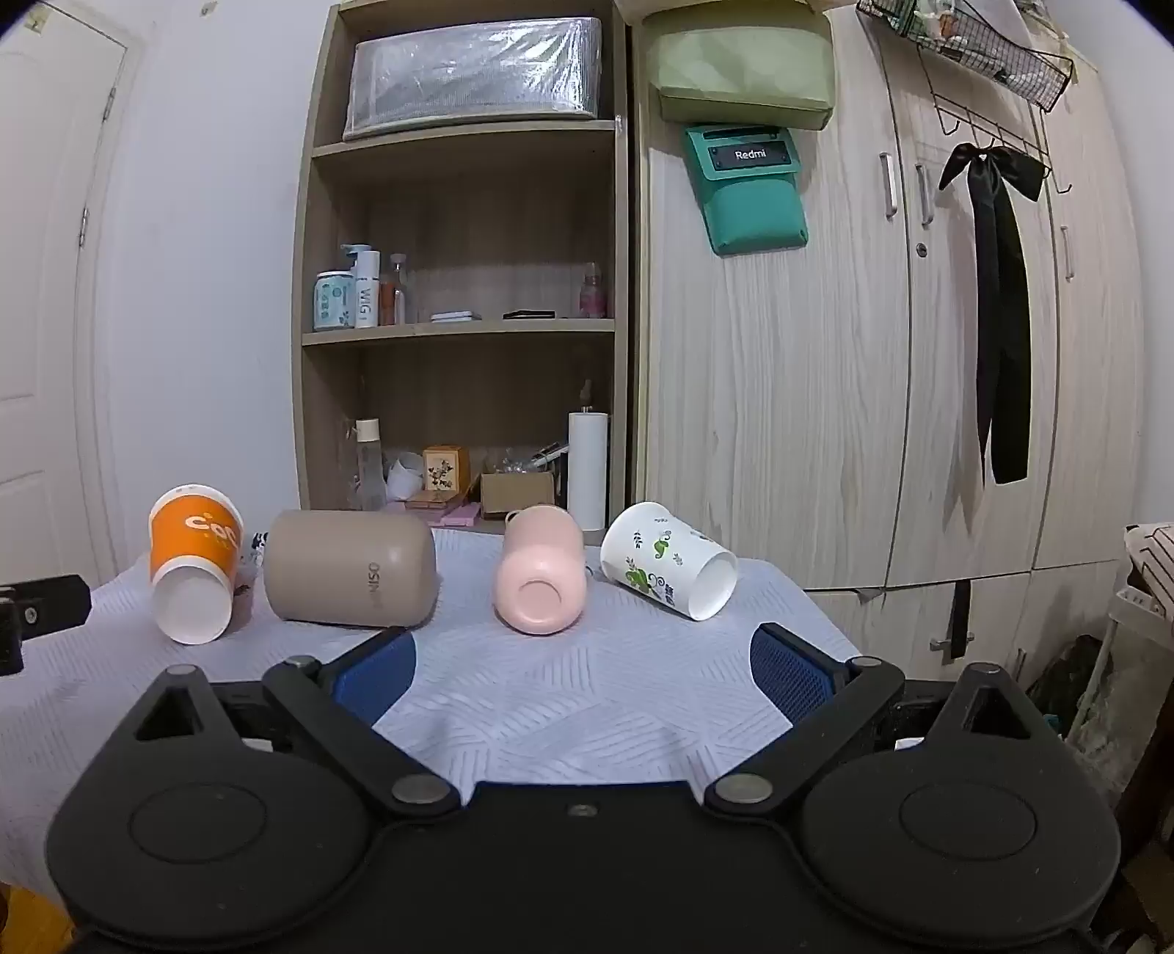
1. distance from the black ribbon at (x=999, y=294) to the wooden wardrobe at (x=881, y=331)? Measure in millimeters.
184 millimeters
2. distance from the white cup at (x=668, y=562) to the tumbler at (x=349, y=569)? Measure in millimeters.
204 millimeters
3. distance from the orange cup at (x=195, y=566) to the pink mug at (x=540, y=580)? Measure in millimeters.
222 millimeters
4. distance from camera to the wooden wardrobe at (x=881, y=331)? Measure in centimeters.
63.6 centimeters
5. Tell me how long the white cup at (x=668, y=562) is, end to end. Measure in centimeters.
10.0 centimeters
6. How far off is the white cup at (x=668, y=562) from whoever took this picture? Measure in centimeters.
35.9 centimeters
